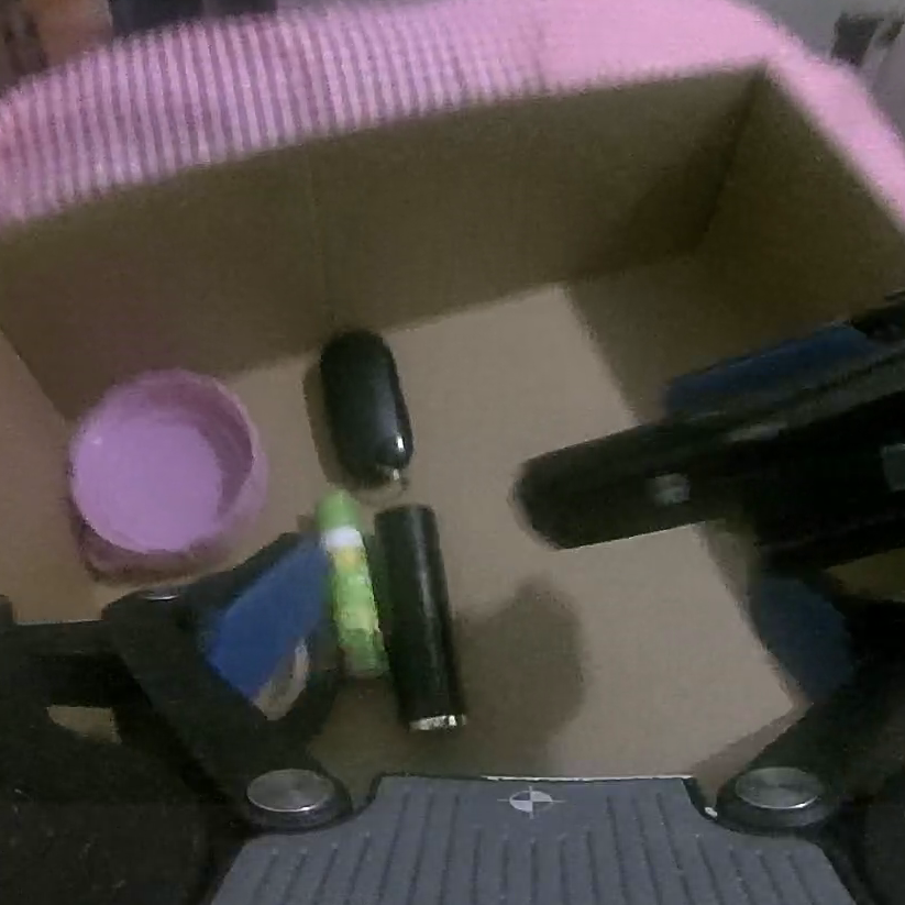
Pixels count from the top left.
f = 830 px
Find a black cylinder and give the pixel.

(423, 630)

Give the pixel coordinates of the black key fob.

(368, 410)

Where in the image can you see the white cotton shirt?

The camera can't see the white cotton shirt from here.

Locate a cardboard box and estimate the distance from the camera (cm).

(357, 207), 26.8 cm

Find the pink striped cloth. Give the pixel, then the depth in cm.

(335, 42), 39.9 cm

